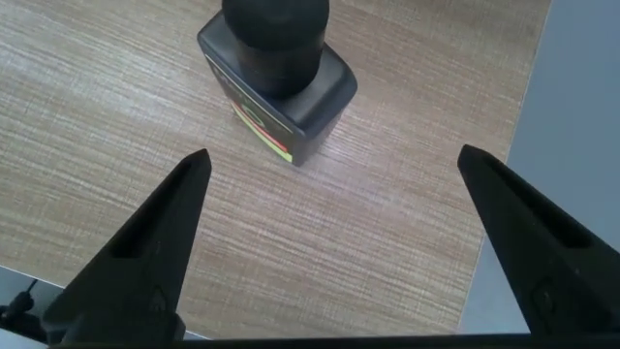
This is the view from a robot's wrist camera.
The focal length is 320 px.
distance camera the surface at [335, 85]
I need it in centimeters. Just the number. 12.5
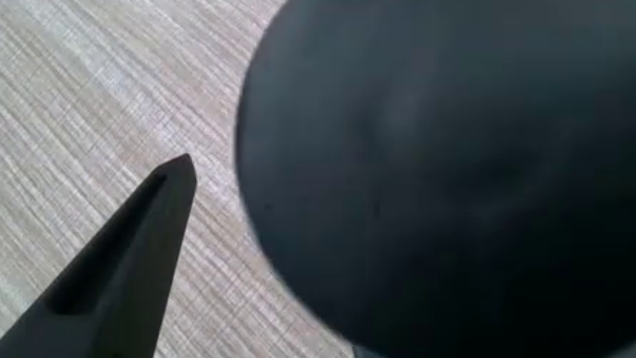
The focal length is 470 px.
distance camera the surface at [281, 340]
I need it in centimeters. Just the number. 16.5
